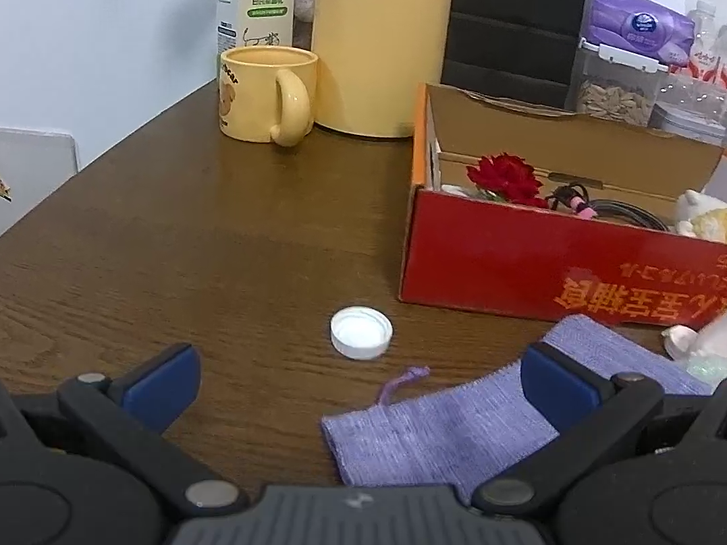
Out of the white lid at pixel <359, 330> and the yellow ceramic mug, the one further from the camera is the yellow ceramic mug.
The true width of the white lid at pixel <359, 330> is 0.030 m.
